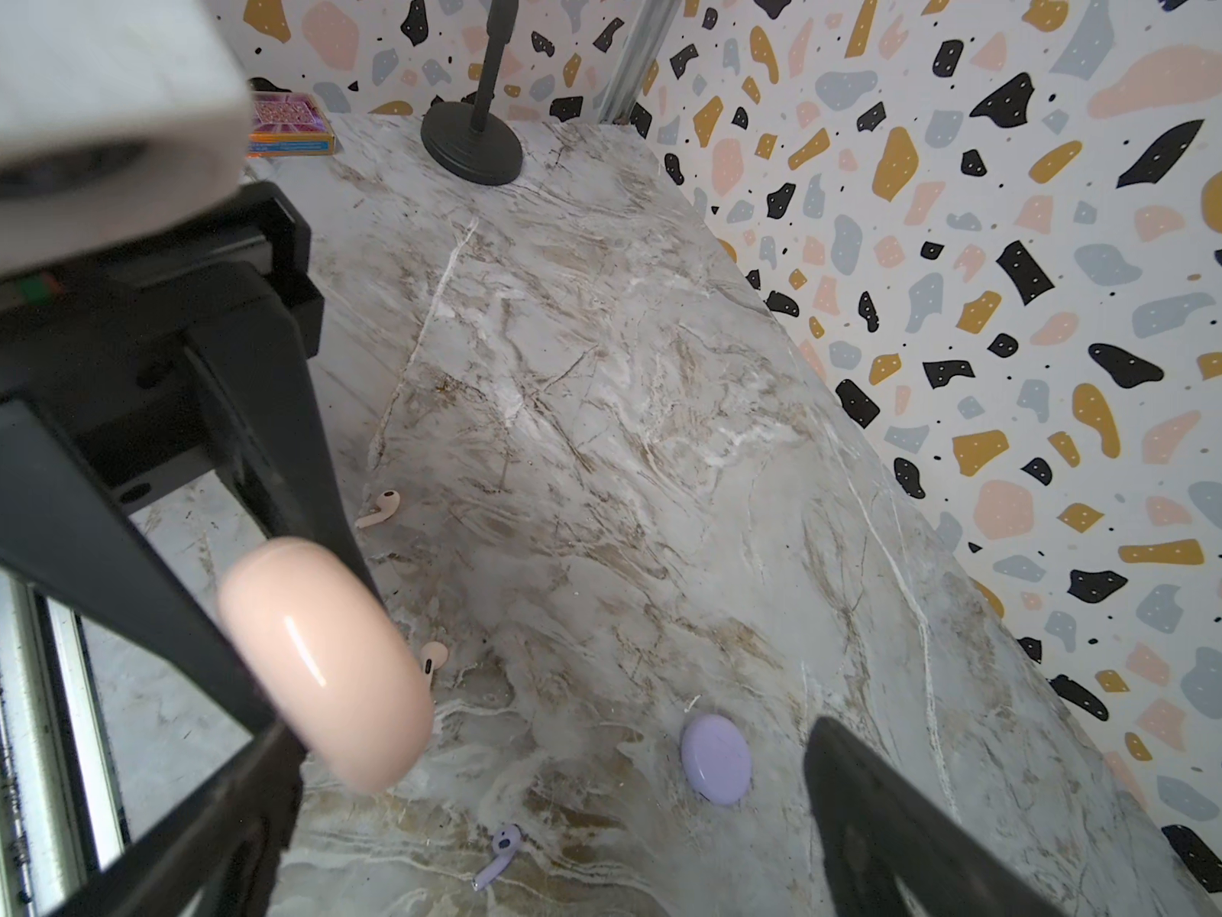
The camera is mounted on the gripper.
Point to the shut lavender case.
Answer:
column 716, row 758
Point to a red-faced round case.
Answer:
This image doesn't seem to have a red-faced round case in it.
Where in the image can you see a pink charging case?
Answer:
column 325, row 659
